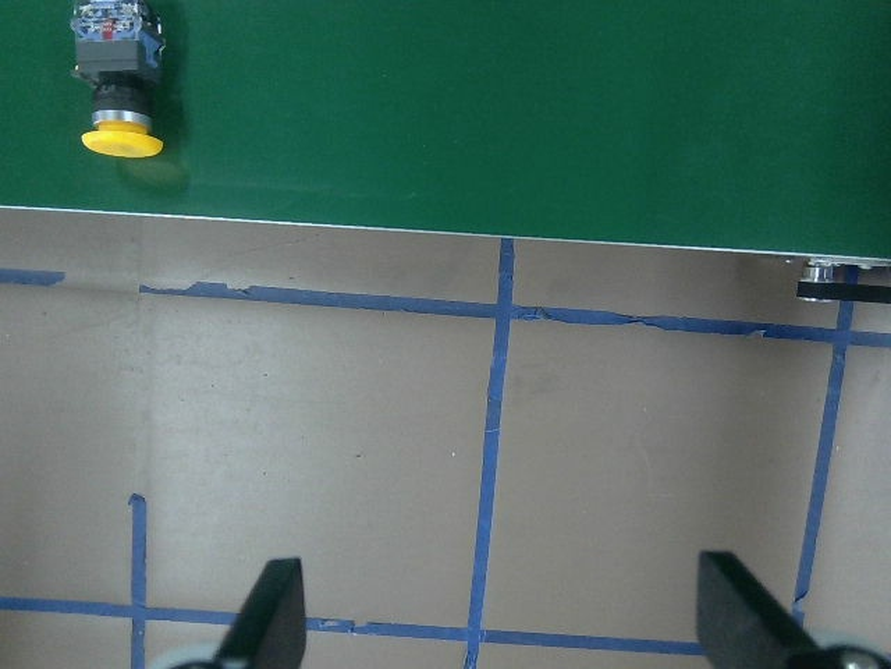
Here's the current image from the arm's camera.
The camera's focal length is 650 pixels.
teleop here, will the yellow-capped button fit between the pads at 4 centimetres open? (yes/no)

yes

